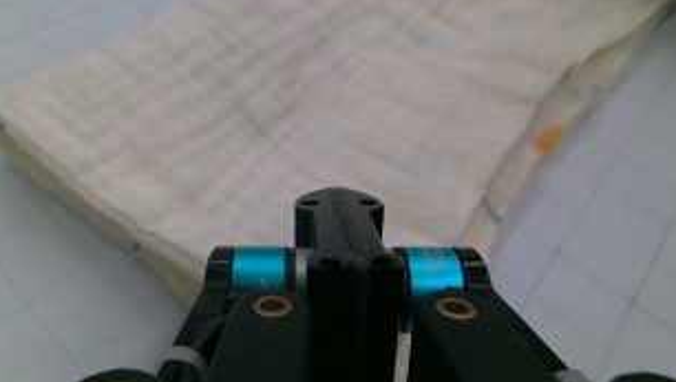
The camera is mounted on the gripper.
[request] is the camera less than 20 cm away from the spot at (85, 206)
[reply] Yes
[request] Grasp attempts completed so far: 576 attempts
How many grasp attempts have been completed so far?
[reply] 576 attempts.
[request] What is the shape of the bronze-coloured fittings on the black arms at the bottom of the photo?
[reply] The bronze-coloured fittings are round, like rings.
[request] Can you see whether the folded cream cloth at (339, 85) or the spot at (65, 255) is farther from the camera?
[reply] folded cream cloth at (339, 85)
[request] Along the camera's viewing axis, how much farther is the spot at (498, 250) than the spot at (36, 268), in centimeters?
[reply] 3.1
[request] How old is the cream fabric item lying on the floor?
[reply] Its age cannot be determined.
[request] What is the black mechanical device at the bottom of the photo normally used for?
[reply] It is normally used for gripping and picking up objects.
